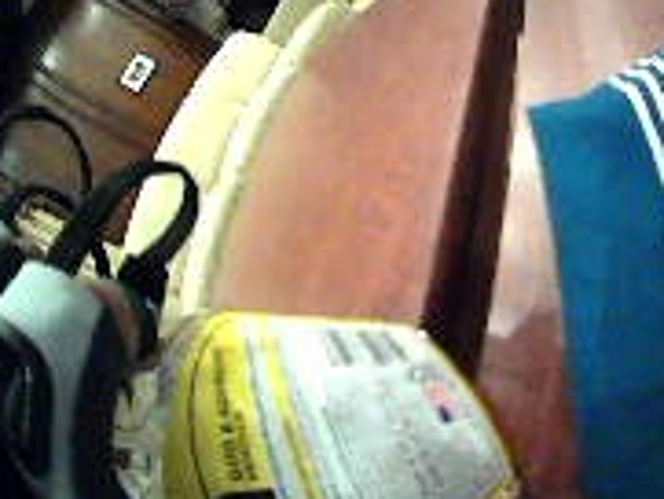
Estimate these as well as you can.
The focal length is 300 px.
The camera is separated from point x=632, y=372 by 2 inches.
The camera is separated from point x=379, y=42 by 11 inches.
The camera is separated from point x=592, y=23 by 3 inches.
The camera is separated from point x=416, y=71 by 8 inches.
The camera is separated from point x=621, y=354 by 2 inches.
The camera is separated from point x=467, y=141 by 6 inches.
